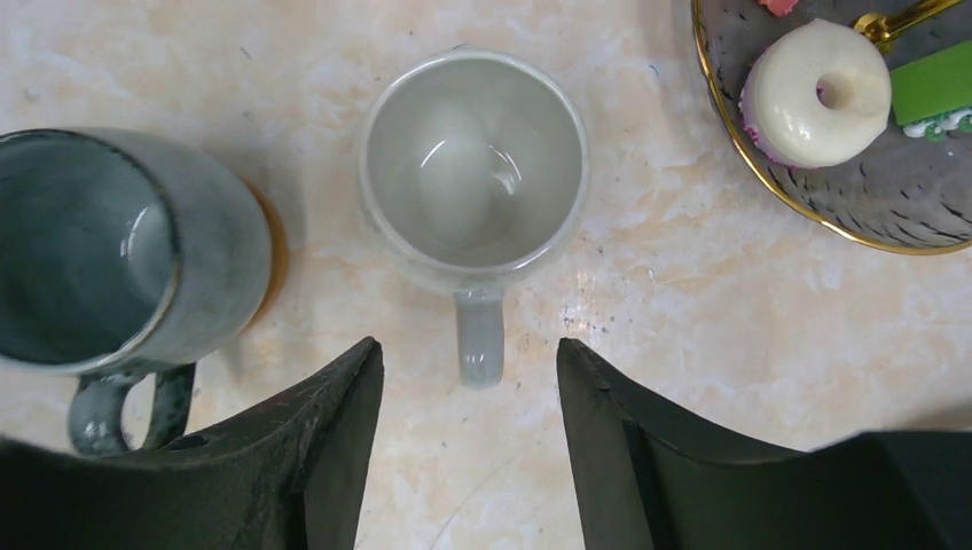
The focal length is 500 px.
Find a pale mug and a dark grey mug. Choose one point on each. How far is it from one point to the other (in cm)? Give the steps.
Pale mug: pixel (472, 160), depth ≈ 25.9 cm
Dark grey mug: pixel (114, 245), depth ≈ 23.0 cm
Difference across the image ≈ 17.4 cm
Depth difference = 25.9 - 23.0 = 2.9 cm
Total distance = √(difference across the image² + depth difference²) = √(17.4² + 2.9²) = 17.6 cm
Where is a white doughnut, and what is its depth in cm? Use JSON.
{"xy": [815, 93], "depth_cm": 23.5}
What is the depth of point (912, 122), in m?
0.262
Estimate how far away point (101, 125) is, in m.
0.245
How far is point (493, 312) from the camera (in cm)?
18.0
